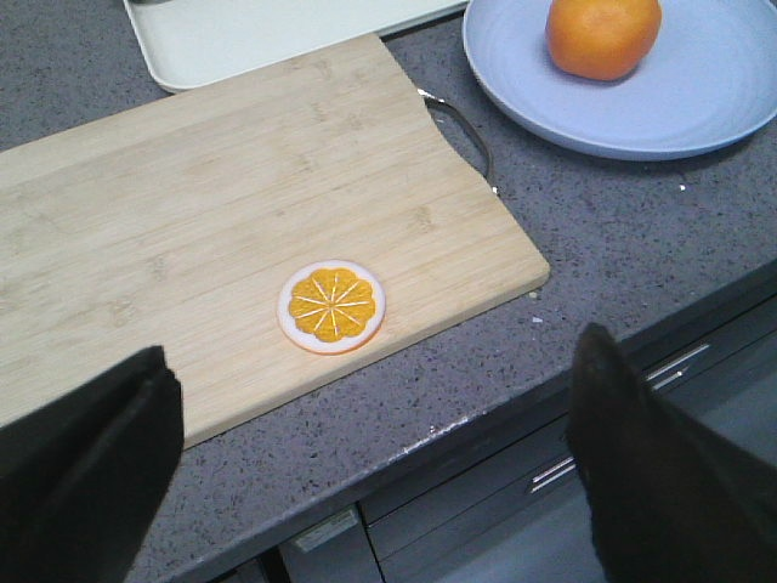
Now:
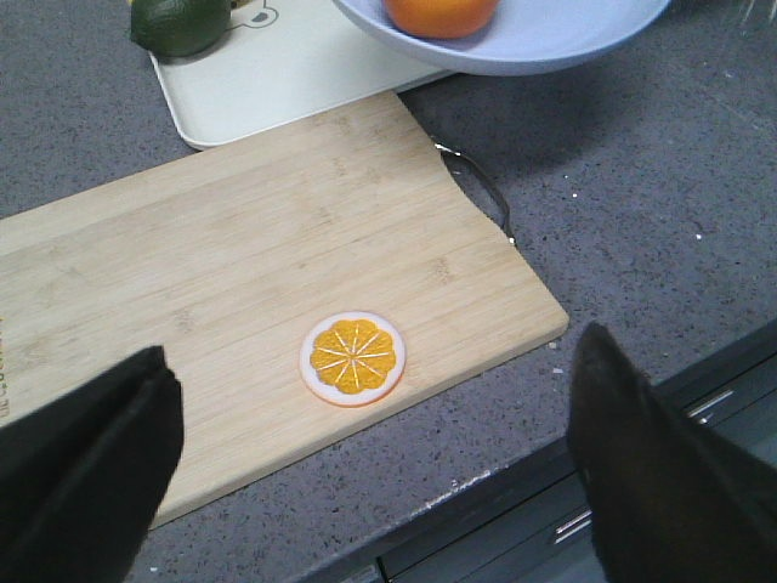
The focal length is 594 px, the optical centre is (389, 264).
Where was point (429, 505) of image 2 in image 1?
[406, 451]
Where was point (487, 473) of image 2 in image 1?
[465, 419]
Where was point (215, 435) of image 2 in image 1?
[191, 382]
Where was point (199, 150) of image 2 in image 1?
[173, 93]
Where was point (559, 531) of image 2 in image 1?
[535, 480]
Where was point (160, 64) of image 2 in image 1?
[131, 4]
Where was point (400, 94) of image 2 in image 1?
[383, 37]
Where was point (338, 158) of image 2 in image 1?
[317, 103]
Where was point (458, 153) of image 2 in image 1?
[442, 100]
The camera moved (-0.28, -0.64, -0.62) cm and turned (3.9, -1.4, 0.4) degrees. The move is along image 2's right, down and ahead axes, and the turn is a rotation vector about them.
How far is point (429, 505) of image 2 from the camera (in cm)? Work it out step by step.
Match in image 1: (406, 451)
Lens distortion: small
Without the rotation = (406, 451) rotated by (-3.9, 1.4, -0.4) degrees = (423, 497)
Parallax in y = 497 − 505 = -8 px, too small to triangulate
Depth by eye ≈ 29.3 cm
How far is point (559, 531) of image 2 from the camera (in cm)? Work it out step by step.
Match in image 1: (535, 480)
Lens distortion: small
Without the rotation = (535, 480) rotated by (-3.9, 1.4, -0.4) degrees = (557, 527)
Parallax in y = 527 − 531 = -4 px, too small to triangulate
Depth by eye ≈ 72.6 cm
